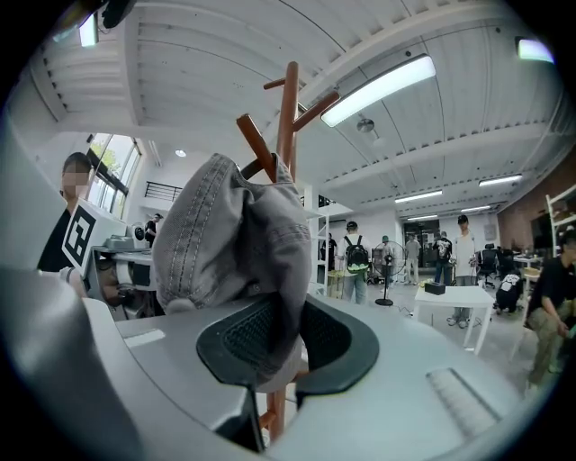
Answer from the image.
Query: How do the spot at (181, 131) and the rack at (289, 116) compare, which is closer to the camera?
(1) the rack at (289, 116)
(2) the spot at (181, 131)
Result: (1)
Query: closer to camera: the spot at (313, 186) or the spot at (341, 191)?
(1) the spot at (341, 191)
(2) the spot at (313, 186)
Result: (2)
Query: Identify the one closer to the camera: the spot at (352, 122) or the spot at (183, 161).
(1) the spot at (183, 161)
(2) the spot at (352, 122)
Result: (2)
